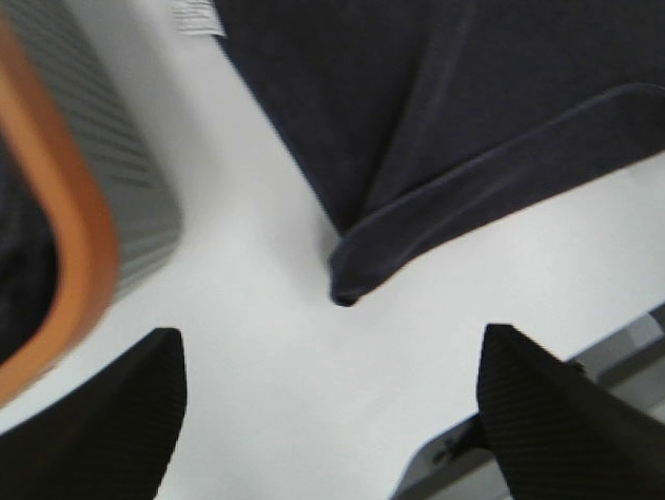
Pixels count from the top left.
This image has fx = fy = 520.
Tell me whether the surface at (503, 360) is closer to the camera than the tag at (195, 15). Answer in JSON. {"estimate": true}
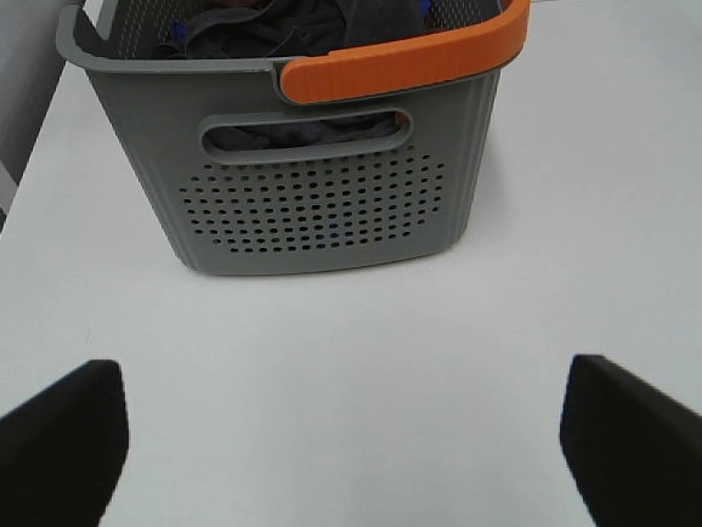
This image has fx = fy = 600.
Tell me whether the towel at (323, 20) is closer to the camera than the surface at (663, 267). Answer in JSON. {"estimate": false}
